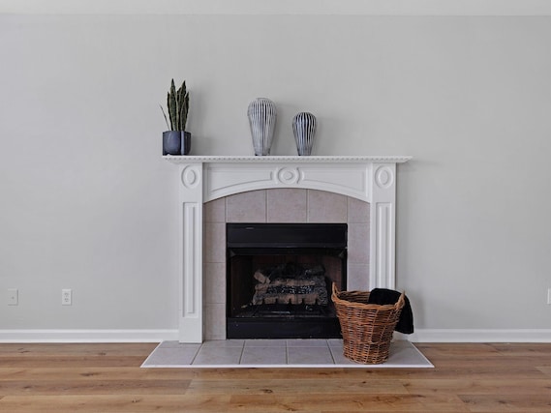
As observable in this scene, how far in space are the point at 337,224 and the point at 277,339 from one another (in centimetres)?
92

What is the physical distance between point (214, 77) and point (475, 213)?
211 centimetres

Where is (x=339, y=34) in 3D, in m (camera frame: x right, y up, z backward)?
(0.46, 1.23, -2.93)

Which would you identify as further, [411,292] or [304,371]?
[411,292]

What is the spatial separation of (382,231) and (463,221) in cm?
61

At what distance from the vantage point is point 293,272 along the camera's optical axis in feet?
10.2

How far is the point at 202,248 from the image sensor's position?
2.89 metres

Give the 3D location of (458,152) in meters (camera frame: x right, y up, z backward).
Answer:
(1.31, 0.39, -2.94)

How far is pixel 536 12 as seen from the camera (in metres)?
2.87

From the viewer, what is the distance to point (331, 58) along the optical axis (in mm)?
2936

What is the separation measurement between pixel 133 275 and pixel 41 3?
1949 mm

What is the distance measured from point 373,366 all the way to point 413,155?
57.6 inches

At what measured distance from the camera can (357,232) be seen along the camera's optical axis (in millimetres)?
2921

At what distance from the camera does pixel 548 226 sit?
9.68 feet

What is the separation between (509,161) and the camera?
2941 millimetres

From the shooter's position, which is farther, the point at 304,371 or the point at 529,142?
the point at 529,142

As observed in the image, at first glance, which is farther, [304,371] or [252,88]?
[252,88]

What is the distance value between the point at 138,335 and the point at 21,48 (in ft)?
7.21

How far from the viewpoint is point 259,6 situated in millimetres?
2814

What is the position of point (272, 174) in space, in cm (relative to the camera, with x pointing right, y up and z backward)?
(-2, 22, -288)

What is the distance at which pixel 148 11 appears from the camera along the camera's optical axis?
2884mm
